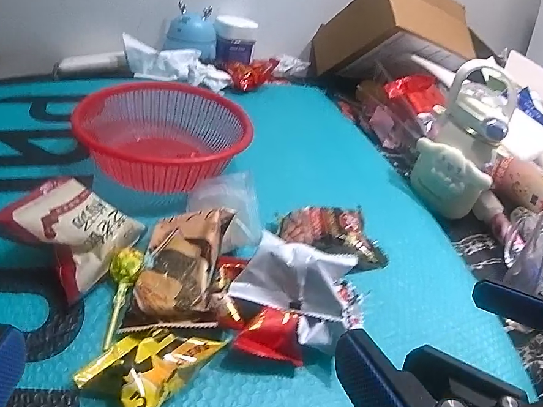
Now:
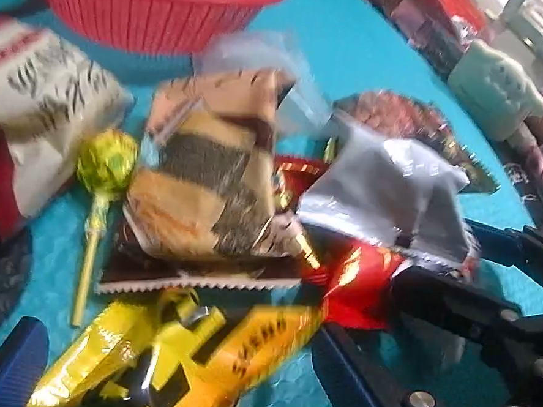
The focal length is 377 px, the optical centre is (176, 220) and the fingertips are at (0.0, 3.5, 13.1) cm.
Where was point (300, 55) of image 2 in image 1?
[252, 189]
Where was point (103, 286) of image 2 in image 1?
[121, 330]
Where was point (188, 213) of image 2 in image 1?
[164, 291]
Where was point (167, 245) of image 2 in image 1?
[151, 306]
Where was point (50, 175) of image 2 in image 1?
[95, 272]
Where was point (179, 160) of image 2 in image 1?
[163, 264]
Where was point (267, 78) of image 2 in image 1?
[213, 215]
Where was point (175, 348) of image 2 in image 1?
[148, 348]
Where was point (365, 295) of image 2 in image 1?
[266, 335]
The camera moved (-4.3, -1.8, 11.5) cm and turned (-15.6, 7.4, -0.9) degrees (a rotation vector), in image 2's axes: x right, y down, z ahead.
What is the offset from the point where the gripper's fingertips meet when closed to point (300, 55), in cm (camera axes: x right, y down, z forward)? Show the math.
In image 1: (252, 189)
Lens distortion: too large to triangulate
Depth by eye ≈ 18.7 cm
Right of the camera ≈ 6.9 cm
Down from the camera ≈ -9.2 cm
From the fingertips = (right, down, depth) - fingertips = (6.9, -9.2, 18.7) - (0.0, 3.5, 13.1) = (6.9, -12.7, 5.6) cm
Would the fingertips close on that exact spot? no
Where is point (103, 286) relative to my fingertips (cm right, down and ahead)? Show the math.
In image 1: (121, 330)
Lens distortion: too large to triangulate
Depth by eye ≈ 12.9 cm
Right of the camera = (x - centre x) * depth / focal length = (103 - 176) * 12.9 / 377 = -2.5 cm
Down from the camera = (y - centre y) * depth / focal length = (286 - 220) * 12.9 / 377 = 2.3 cm
From the fingertips = (right, down, depth) - fingertips = (-2.5, 2.3, 12.9) - (0.0, 3.5, 13.1) = (-2.5, -1.2, -0.2) cm
Would the fingertips close on that exact spot? maybe
